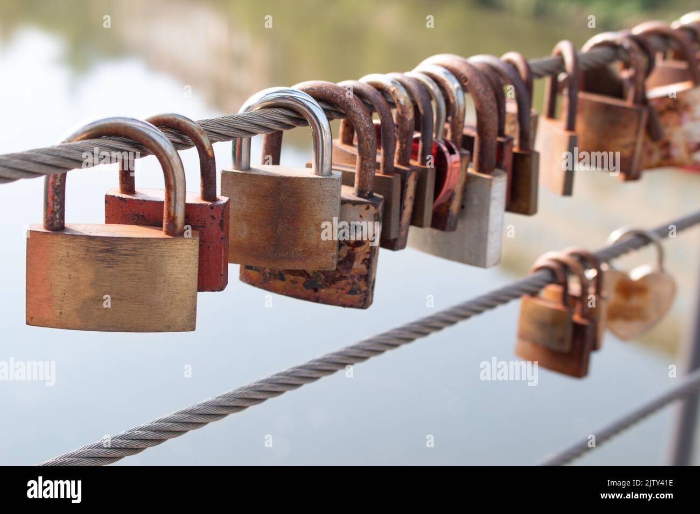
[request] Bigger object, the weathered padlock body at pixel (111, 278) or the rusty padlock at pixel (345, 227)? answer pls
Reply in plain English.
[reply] Going with the rusty padlock.
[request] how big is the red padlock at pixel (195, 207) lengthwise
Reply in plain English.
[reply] I'd guess 5.6 centimeters.
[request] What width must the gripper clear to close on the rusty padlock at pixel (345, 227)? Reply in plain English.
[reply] I'd put it at 4.9 centimeters.
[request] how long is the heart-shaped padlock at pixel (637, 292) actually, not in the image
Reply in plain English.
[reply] Best guess, 6.1 centimeters.
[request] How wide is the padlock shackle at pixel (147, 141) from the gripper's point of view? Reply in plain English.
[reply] I'd put it at 4.0 centimeters.
